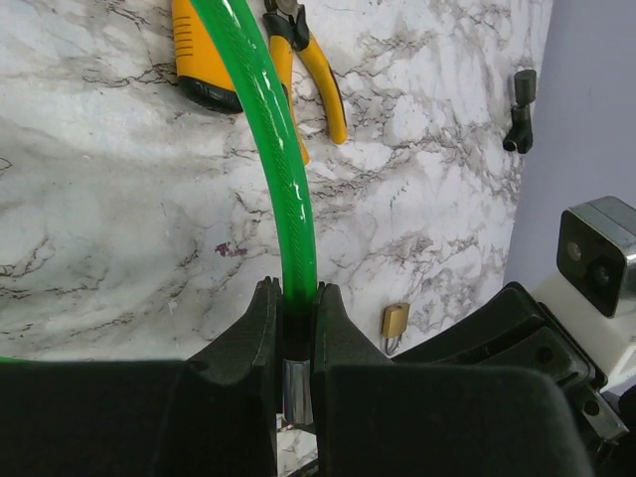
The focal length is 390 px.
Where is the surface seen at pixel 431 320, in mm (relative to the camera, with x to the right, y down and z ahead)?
(143, 100, 505)

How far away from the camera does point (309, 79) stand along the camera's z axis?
0.922 ft

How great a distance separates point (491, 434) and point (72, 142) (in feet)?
0.688

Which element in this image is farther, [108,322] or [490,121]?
[490,121]

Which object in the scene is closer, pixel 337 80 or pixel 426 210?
pixel 337 80

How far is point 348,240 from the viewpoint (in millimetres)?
348

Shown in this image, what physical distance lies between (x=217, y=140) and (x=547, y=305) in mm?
205

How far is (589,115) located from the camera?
2.048 feet

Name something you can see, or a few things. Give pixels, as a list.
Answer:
- green cable lock (289,199)

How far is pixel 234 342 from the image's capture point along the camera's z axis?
0.286 feet

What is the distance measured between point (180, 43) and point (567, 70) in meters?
0.684

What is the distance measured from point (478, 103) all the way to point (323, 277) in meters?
0.329

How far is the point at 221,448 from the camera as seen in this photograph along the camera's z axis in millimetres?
49

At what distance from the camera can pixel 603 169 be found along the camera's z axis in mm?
614

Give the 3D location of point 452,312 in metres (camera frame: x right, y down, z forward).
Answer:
(0.186, 0.098, 0.550)

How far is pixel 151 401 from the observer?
3.2 cm

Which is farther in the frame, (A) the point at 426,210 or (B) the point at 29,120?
(A) the point at 426,210

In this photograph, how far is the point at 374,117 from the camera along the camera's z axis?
343 mm
